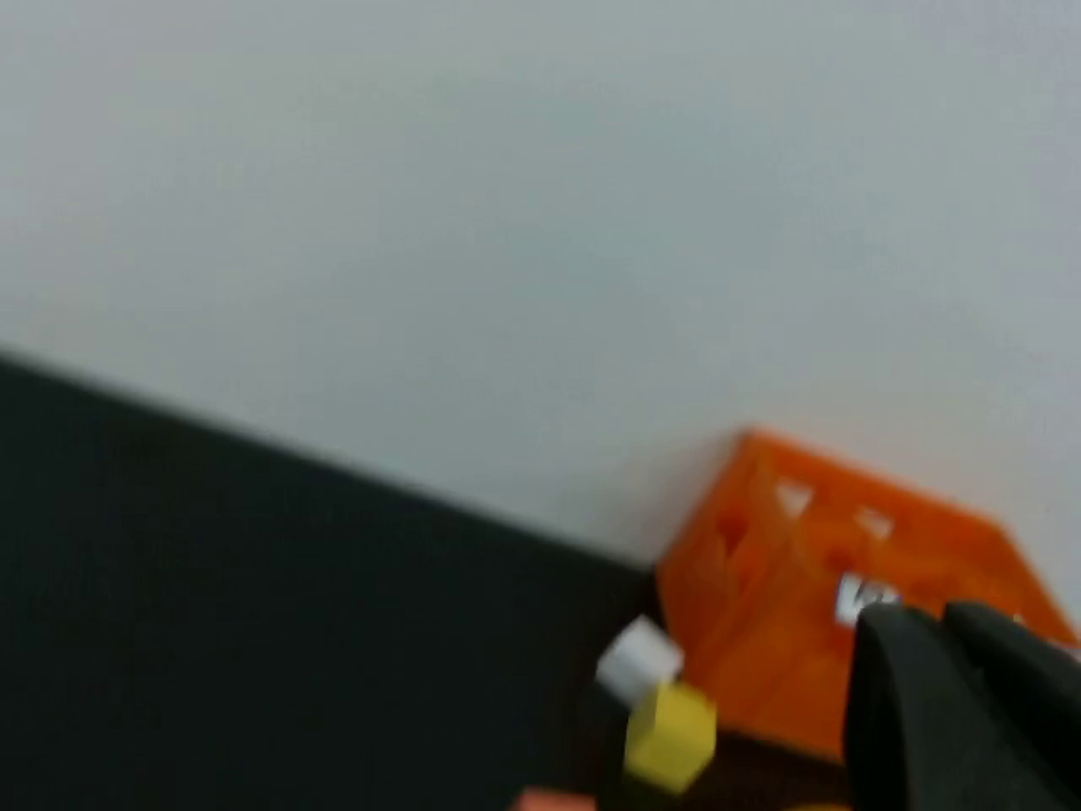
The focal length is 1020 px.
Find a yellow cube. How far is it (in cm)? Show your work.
Pixel: (673, 722)
Edge pixels: (632, 718), (712, 753)
Span in the image = sqrt((712 - 632)**2 + (753 - 718)**2) = 87 px
Actual span ~ 4.8 cm
Depth = focal length * actual span / span in the image = 1020 * 4.8 / 87 = 56.3 cm
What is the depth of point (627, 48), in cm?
53.7
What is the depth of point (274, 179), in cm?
56.9
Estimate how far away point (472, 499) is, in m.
0.69
